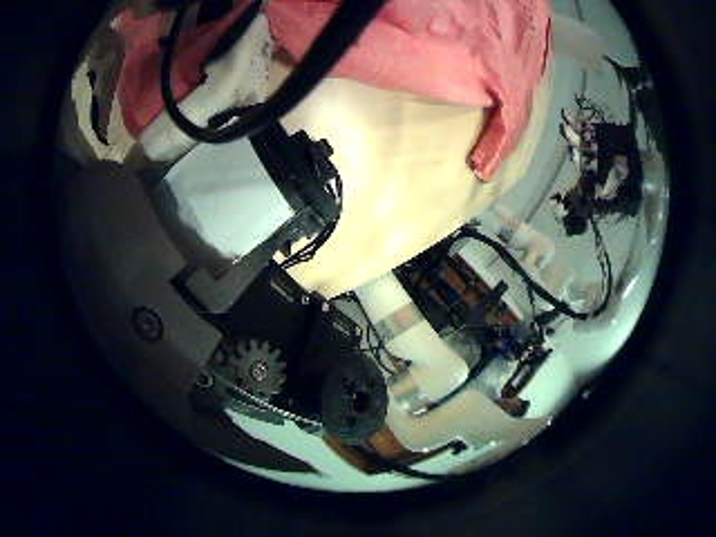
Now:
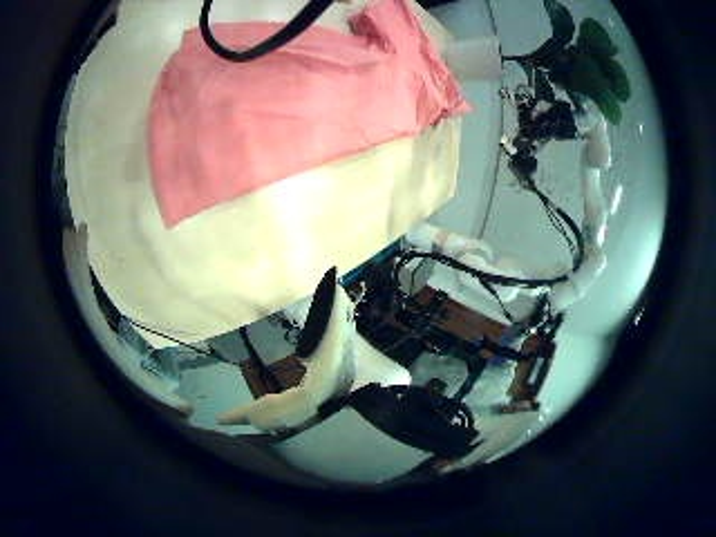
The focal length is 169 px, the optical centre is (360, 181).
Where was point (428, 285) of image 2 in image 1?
[458, 254]
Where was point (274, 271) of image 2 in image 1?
[360, 258]
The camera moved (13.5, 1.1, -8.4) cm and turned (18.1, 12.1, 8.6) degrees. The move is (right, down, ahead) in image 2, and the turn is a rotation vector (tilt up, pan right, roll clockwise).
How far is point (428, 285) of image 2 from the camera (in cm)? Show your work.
In image 1: (458, 254)
Lens distortion: too large to triangulate
Depth ~ 151.1 cm
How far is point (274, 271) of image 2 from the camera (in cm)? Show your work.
In image 1: (360, 258)
Lens distortion: too large to triangulate
Depth ~ 26.2 cm
